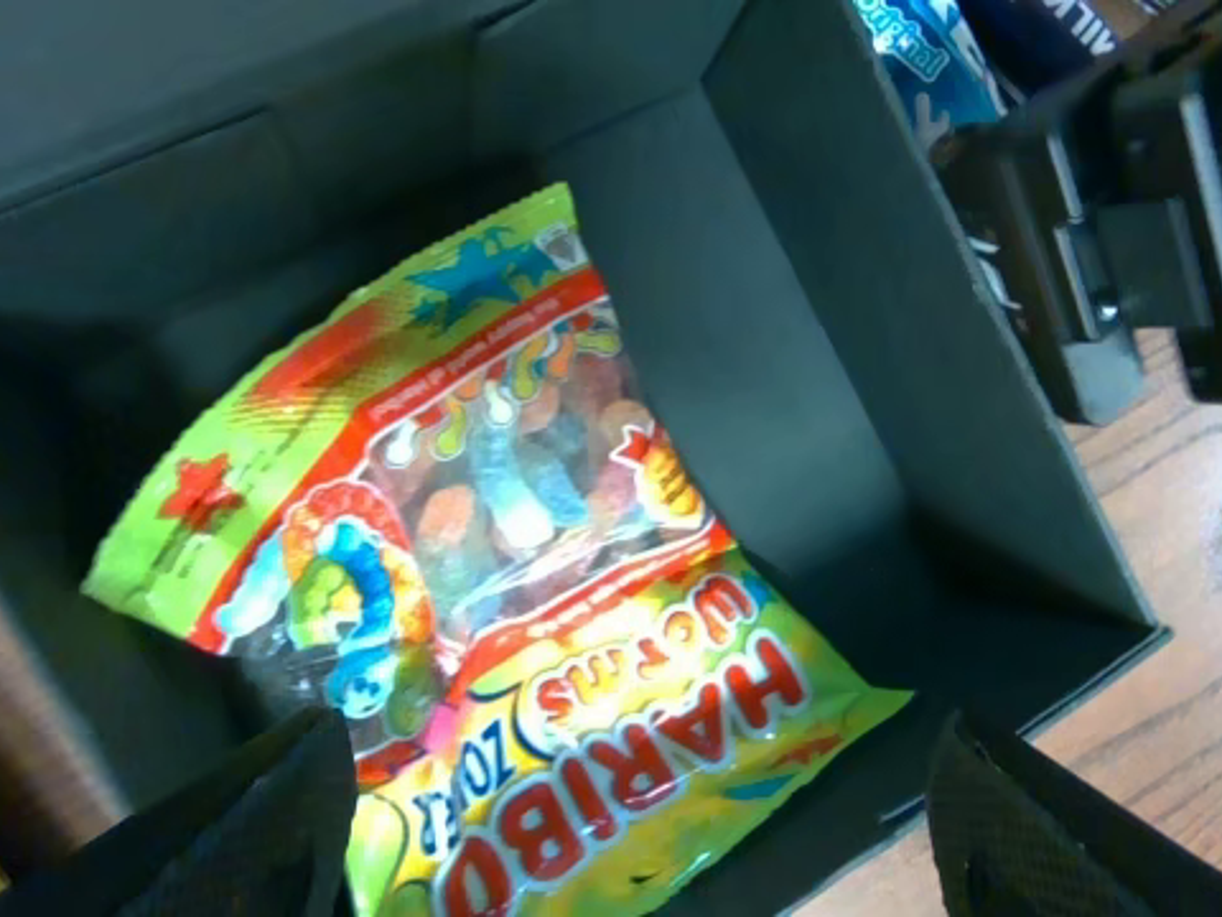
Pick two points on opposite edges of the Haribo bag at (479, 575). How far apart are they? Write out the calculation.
Physical size ≈ 15.4 cm
Edge pixels: (291, 346), (712, 860)
Size in pixels = sqrt((712 - 291)^2 + (860 - 346)^2) = 664 px
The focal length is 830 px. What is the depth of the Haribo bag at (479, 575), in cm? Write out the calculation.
Depth = focal length * physical size / size in pixels = 830 * 15.4 / 664 = 19.2 cm
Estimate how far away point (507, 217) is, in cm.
20.4
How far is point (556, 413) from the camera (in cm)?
20.3
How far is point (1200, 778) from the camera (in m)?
0.28
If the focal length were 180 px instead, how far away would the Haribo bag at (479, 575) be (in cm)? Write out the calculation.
Depth = focal length * physical size / size in pixels = 180 * 15.4 / 664 = 4.2 cm
